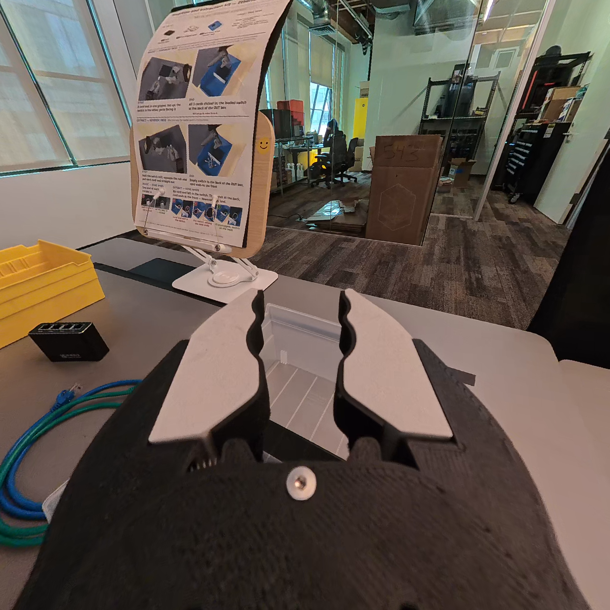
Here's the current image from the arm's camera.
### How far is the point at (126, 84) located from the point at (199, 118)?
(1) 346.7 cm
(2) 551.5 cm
(1)

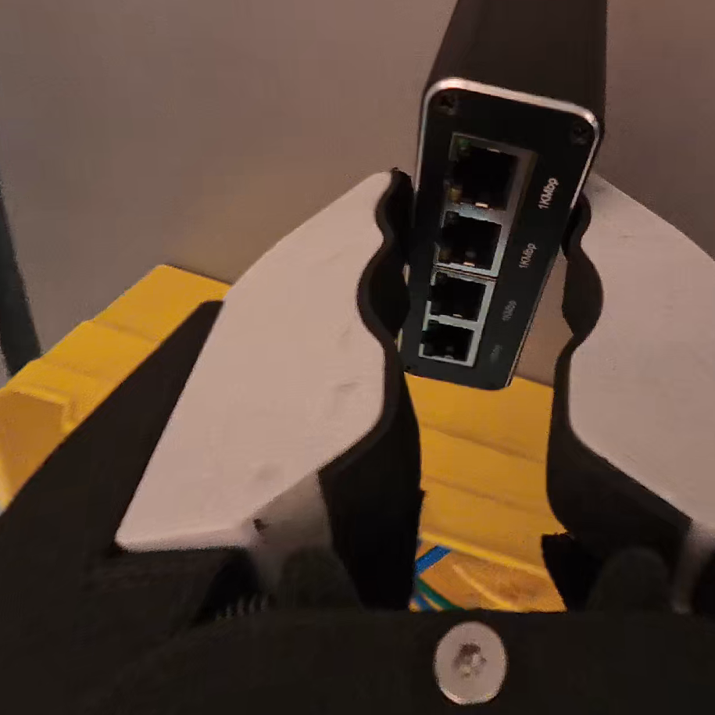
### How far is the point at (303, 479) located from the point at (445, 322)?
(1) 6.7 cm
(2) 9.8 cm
(1)

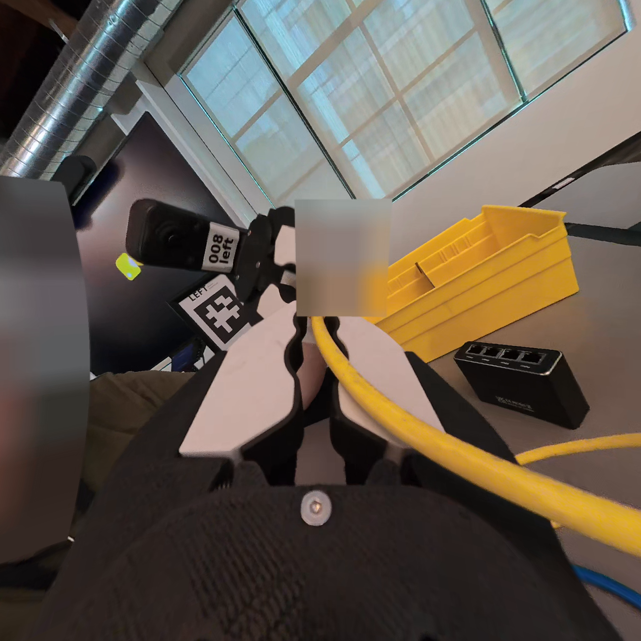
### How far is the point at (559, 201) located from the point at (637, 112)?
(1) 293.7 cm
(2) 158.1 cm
(1)

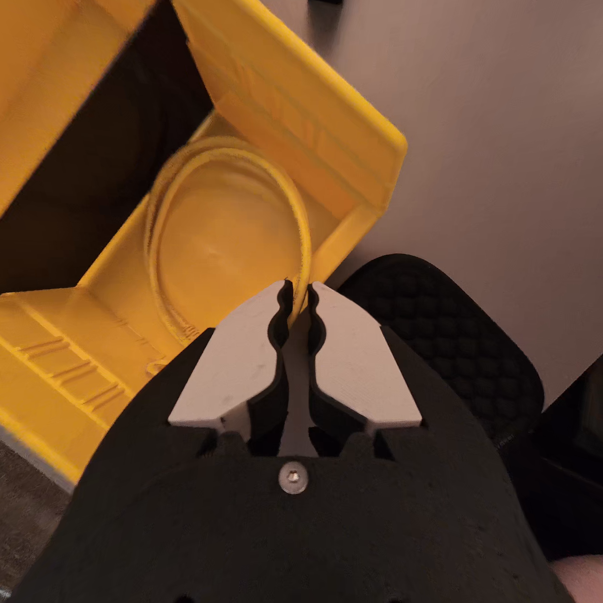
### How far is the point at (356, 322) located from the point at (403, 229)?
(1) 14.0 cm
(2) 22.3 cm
(1)

